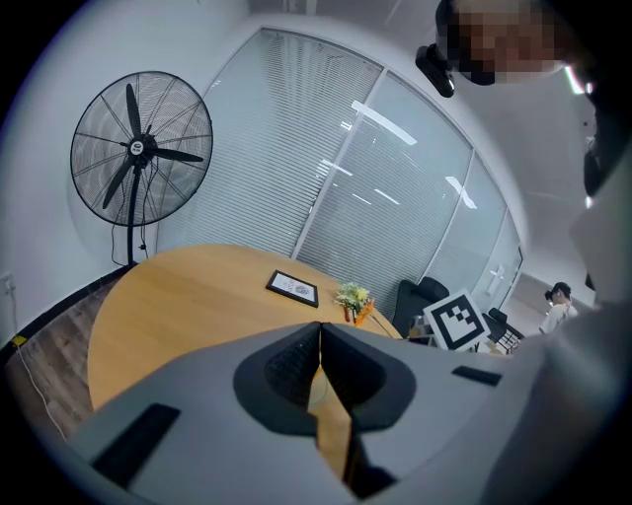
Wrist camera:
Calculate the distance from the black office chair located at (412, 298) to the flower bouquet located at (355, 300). 75.1 centimeters
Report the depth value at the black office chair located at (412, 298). 105.1 centimeters
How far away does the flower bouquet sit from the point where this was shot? 62.5 centimeters
